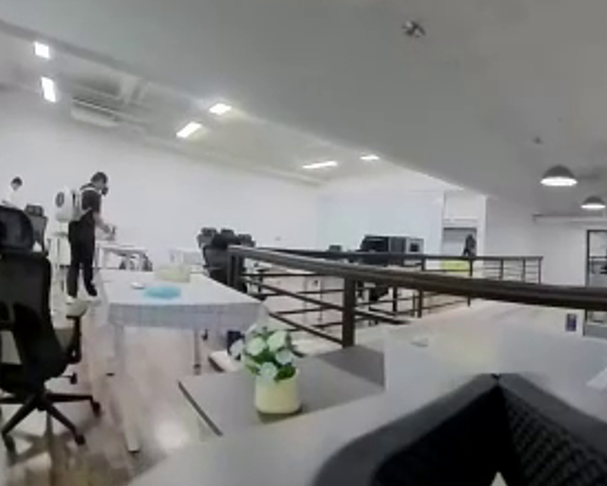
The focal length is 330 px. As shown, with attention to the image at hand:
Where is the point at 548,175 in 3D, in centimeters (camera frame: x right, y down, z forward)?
(293.1, -84.9, 328.6)

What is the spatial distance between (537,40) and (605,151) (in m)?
2.685

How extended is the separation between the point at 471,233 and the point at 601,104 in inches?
112.66

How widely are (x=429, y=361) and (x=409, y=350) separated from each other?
1.59 inches

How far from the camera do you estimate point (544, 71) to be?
259.0cm

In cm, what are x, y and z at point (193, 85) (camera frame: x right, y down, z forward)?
(-89.5, -112.6, 257.6)

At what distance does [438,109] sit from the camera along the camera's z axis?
11.089 ft

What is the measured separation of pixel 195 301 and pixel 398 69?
2.695m

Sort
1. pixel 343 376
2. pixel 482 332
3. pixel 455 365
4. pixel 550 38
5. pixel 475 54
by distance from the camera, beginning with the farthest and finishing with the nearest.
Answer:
1. pixel 475 54
2. pixel 550 38
3. pixel 343 376
4. pixel 482 332
5. pixel 455 365

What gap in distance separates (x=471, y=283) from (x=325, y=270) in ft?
2.934

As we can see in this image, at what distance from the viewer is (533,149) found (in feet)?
13.335

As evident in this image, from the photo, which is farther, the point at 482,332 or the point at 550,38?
the point at 550,38

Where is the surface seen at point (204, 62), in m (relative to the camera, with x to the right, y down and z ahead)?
(-0.830, -1.284, 2.524)

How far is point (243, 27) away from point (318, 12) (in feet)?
2.068

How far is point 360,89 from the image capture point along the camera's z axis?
3.029 meters

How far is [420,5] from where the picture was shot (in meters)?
2.433

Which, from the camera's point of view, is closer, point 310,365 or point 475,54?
point 310,365

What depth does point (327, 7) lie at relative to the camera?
2.570 m

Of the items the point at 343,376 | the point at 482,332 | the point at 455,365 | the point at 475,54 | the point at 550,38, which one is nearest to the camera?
the point at 455,365

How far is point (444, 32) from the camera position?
8.621 feet

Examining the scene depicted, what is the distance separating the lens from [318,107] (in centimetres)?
299.4

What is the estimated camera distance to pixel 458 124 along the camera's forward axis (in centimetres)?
357.7
